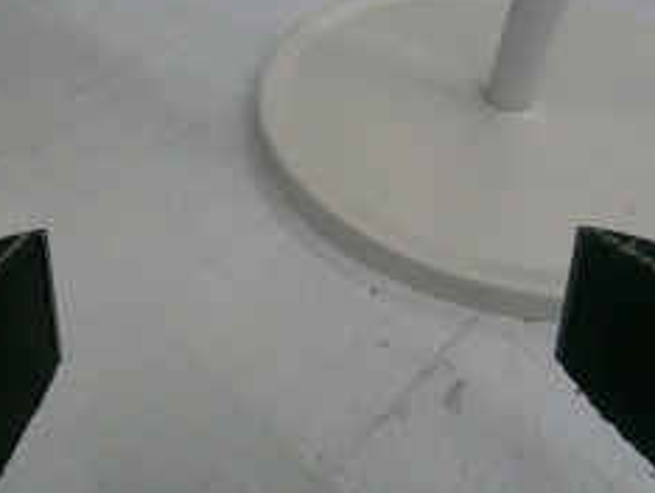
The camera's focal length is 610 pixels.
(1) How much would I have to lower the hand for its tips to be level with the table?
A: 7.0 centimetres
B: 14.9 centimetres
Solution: A: 7.0 centimetres
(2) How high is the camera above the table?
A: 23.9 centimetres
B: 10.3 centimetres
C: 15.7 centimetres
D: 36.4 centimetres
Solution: C: 15.7 centimetres
